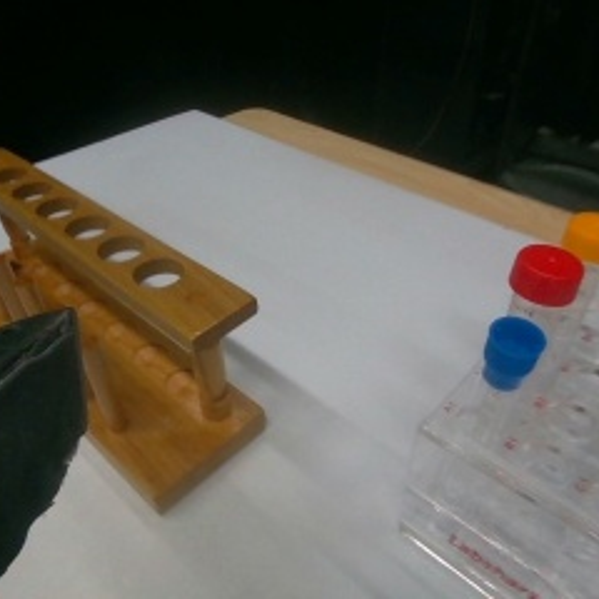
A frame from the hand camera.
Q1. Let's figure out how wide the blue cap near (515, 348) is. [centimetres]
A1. 1.5 cm

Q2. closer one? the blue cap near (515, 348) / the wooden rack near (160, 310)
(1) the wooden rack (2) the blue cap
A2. (2) the blue cap

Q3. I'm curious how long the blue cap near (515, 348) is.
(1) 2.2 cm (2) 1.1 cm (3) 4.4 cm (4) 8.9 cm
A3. (1) 2.2 cm

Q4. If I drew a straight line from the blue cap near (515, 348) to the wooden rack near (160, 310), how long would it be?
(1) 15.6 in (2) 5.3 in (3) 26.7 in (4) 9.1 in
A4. (2) 5.3 in

